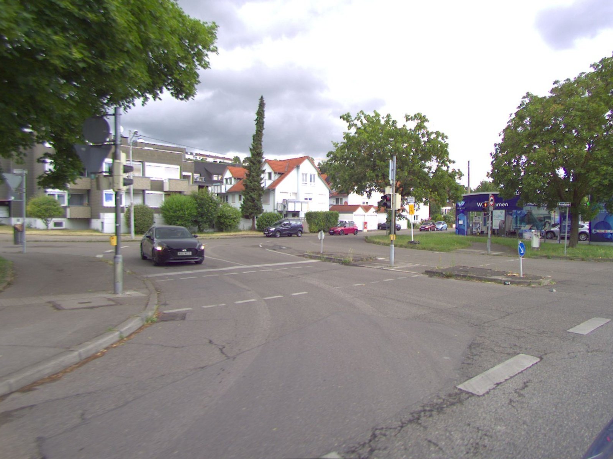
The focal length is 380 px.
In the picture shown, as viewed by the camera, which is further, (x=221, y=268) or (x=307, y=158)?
(x=307, y=158)

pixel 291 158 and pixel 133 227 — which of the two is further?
pixel 291 158

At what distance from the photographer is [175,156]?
4066 centimetres

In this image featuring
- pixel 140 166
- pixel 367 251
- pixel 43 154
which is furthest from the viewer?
pixel 140 166

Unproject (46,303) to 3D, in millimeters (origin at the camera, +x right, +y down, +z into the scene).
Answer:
(-4646, 1267, 7036)

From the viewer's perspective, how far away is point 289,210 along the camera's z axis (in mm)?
52420

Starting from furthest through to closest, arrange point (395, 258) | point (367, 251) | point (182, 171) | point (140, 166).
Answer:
point (182, 171)
point (140, 166)
point (367, 251)
point (395, 258)

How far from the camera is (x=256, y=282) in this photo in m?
10.4

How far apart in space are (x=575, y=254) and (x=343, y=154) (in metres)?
15.4

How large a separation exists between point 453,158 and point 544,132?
11.4 meters

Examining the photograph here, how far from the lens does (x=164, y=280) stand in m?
10.7

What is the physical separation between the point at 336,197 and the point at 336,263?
52.4 m

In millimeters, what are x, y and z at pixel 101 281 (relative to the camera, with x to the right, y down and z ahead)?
(-5241, 1280, 10013)

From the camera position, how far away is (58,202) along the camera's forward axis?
3489cm

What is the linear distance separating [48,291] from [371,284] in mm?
7439

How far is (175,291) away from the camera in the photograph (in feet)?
29.5

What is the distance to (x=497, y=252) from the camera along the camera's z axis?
19.9 meters

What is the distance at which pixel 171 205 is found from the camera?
3636 centimetres

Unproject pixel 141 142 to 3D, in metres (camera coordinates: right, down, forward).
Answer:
(-19.55, -9.91, 45.92)

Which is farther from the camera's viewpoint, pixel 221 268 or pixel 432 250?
pixel 432 250

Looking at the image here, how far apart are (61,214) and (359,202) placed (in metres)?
44.2

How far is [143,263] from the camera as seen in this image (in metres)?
15.1

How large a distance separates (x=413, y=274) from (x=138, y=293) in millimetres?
8044
